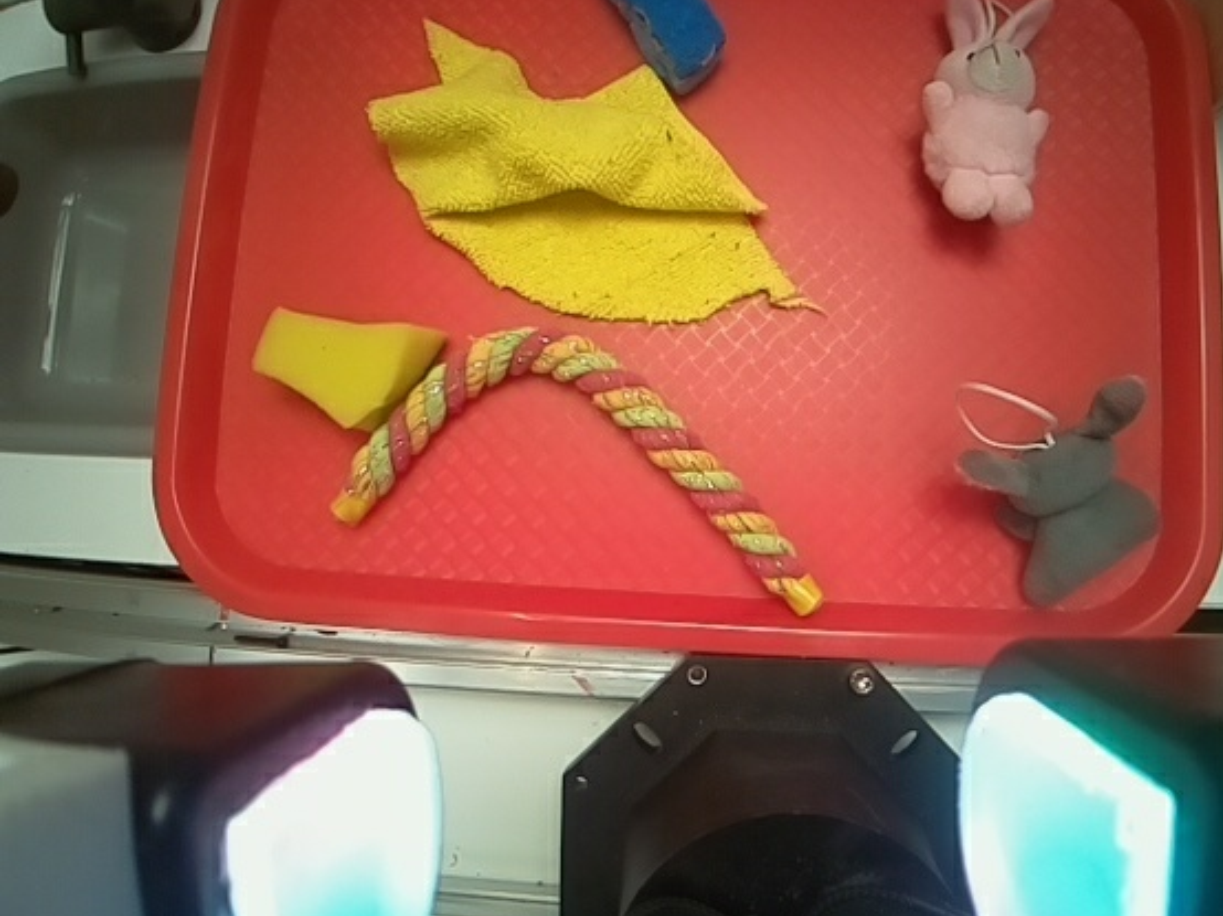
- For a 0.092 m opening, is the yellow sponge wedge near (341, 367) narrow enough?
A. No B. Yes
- B. Yes
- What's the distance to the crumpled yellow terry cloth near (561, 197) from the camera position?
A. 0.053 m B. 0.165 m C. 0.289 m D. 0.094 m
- C. 0.289 m
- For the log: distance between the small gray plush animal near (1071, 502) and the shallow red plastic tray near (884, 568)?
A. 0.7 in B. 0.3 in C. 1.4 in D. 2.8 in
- D. 2.8 in
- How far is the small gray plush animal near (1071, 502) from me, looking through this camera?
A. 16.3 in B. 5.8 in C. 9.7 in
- C. 9.7 in
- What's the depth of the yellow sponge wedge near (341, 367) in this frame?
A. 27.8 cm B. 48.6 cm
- A. 27.8 cm
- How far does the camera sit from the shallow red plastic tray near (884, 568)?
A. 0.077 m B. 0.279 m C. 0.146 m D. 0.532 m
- B. 0.279 m
